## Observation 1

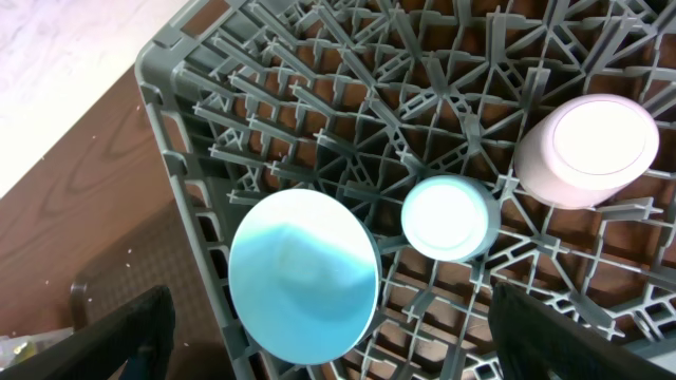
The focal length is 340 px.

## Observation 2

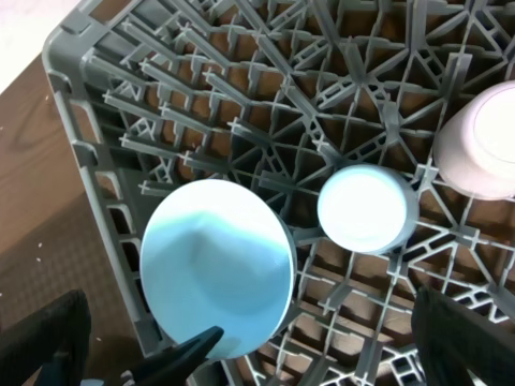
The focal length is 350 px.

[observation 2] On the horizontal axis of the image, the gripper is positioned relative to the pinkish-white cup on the left.
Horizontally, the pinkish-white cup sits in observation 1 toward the right.
